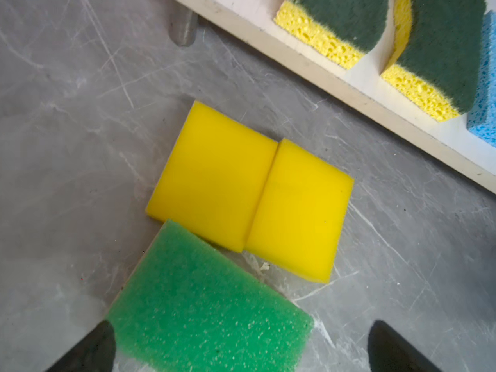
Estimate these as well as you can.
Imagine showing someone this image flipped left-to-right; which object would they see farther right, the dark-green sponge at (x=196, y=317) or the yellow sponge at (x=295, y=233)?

the dark-green sponge

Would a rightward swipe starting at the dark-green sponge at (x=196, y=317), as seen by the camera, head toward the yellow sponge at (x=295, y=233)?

yes

